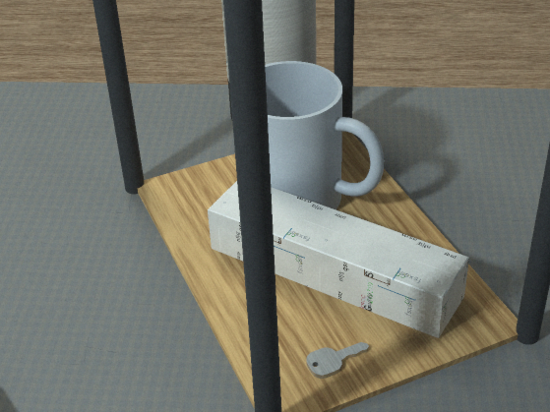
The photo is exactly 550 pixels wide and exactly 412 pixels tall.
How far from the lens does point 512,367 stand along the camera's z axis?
61.0cm

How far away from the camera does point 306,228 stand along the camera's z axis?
2.148 feet

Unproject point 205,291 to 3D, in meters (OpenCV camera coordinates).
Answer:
(-0.048, 0.059, 0.666)

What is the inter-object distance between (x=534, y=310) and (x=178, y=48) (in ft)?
6.215

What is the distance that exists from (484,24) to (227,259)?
1912 millimetres

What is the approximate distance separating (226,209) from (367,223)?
0.326 ft

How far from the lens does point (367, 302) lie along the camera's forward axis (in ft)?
2.101

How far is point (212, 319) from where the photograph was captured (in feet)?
2.118

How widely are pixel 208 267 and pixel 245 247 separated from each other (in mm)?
218

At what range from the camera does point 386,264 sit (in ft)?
2.050

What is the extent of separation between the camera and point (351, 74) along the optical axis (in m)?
0.780

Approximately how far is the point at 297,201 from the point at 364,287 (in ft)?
0.278

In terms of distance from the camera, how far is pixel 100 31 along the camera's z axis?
2.193 feet

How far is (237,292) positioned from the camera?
664mm

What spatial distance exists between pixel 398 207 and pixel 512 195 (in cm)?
9.3

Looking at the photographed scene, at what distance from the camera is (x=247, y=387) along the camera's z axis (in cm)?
59.9

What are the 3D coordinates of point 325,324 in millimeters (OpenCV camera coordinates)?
(33, 79, 638)

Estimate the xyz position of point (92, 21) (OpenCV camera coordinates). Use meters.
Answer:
(-0.478, -0.486, 2.518)
